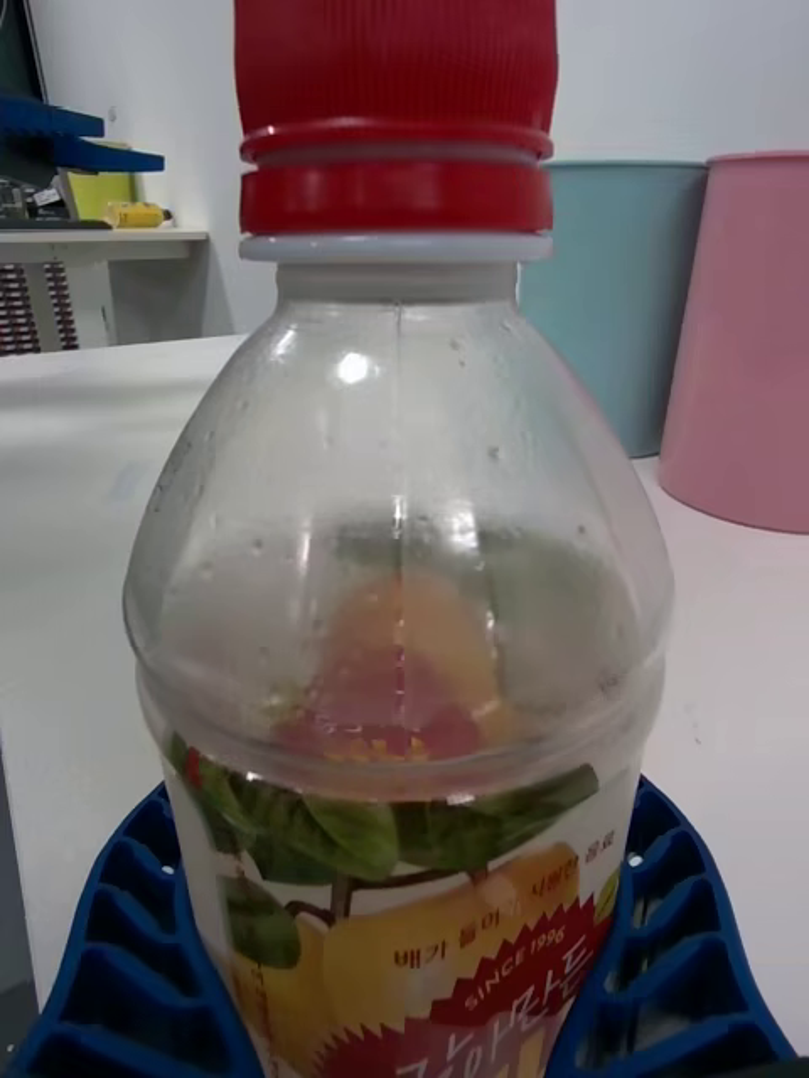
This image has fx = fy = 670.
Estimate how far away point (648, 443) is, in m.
0.552
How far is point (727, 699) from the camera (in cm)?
28.8
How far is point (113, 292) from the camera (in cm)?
261.5
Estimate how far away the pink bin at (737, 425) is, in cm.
41.4
